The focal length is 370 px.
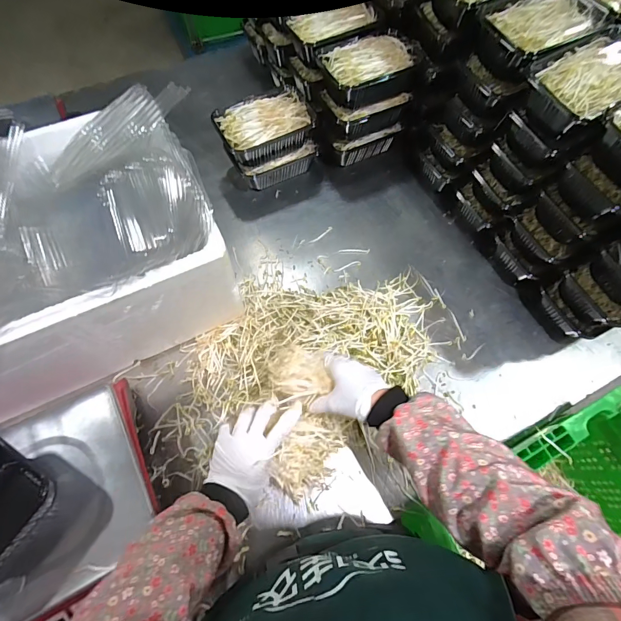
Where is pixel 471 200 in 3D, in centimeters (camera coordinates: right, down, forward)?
(31.7, -21.6, 73.2)

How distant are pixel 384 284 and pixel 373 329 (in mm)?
104

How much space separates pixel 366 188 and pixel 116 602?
76.9cm

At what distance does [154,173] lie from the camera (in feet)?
1.379

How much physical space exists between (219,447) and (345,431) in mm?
197

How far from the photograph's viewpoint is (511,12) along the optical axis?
1.817 ft

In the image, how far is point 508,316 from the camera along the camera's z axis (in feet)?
2.261

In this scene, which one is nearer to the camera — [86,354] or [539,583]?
[539,583]

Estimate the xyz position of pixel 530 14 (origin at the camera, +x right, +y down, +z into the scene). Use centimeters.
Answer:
(32.6, -43.9, 55.1)

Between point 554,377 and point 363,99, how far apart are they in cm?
60.8

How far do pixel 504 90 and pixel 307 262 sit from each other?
422mm

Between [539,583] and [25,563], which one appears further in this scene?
[25,563]

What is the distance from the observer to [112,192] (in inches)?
15.76

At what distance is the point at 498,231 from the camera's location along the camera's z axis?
2.347 ft

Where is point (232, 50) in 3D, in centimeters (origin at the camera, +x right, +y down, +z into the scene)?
(-21.3, -70.9, 101.3)

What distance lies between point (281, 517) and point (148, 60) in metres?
2.551

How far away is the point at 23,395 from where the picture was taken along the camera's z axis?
0.534 m

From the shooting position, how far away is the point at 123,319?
1.605 ft

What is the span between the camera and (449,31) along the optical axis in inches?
24.59

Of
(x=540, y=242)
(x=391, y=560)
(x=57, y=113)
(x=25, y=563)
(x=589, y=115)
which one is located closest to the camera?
(x=391, y=560)

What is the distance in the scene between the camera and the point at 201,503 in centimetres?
42.4

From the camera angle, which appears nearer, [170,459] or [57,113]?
[170,459]

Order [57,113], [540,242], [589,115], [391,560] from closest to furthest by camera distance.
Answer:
[391,560] → [589,115] → [540,242] → [57,113]
